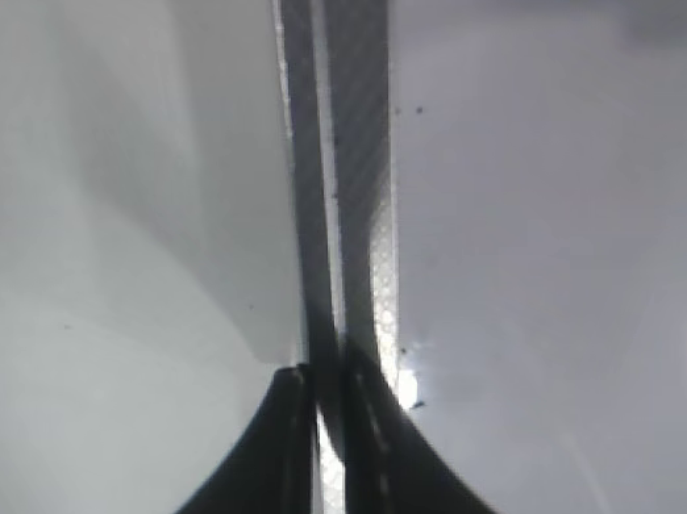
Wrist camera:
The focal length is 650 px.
The straight-line distance between the gripper tips and the frame strip @ x=337, y=150 is five centimetres.
